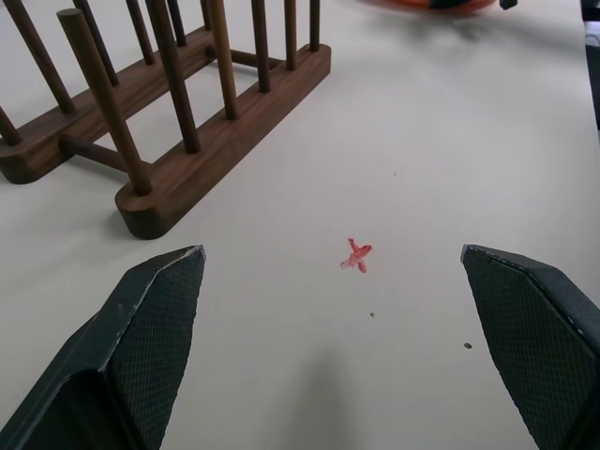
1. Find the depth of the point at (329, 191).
The point at (329, 191) has a depth from the camera of 20.1cm.
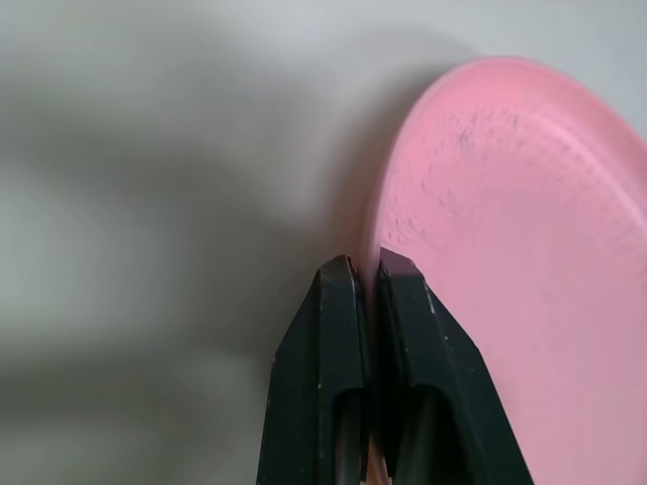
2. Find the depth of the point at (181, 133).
The point at (181, 133) has a depth from the camera of 9.8cm.
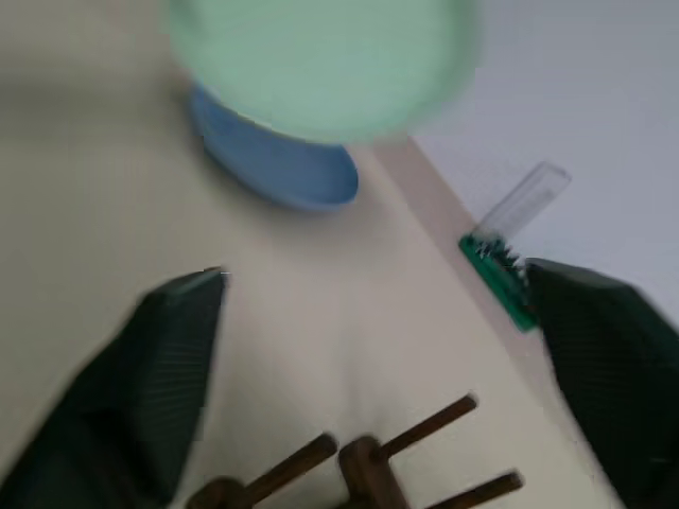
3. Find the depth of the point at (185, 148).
The point at (185, 148) has a depth from the camera of 33.6cm.
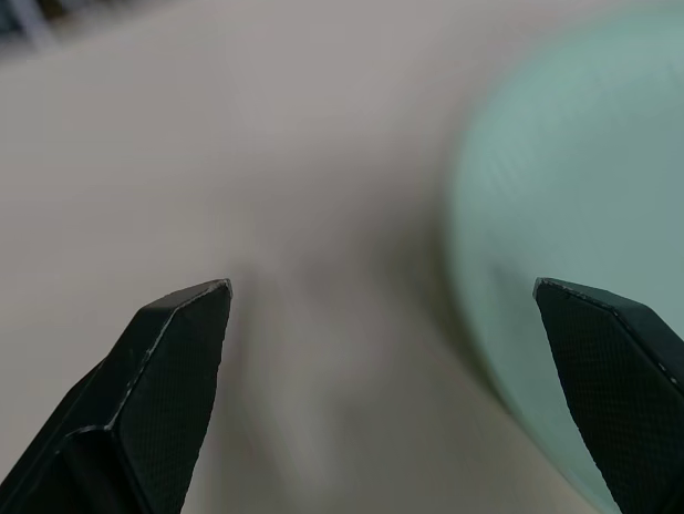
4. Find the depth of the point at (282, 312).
The point at (282, 312) has a depth from the camera of 11.6cm.
